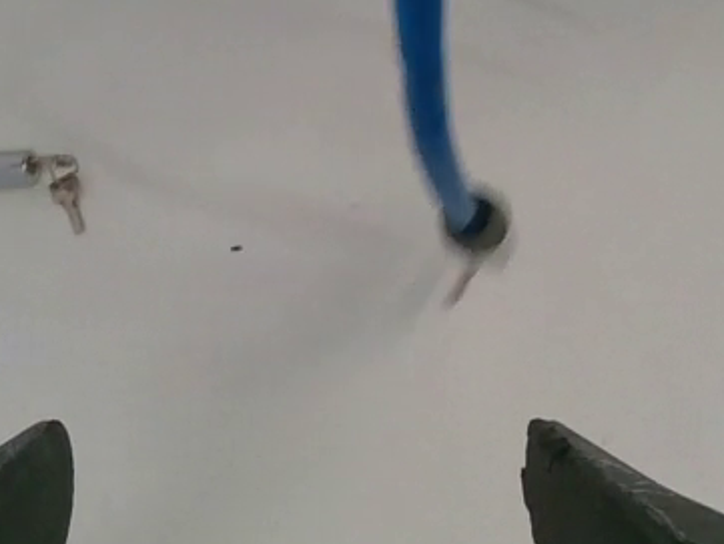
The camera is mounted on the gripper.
Seen from the camera, point (490, 330) lies at a depth of 440 mm.
Between point (508, 530) and point (153, 235), the lens is nearest to point (508, 530).
The distance from the camera to point (137, 272) is 483 mm.
The distance separating point (197, 71) and point (508, 530) is roughly 327 mm.
By my estimate, point (197, 71) is 535 mm from the camera.
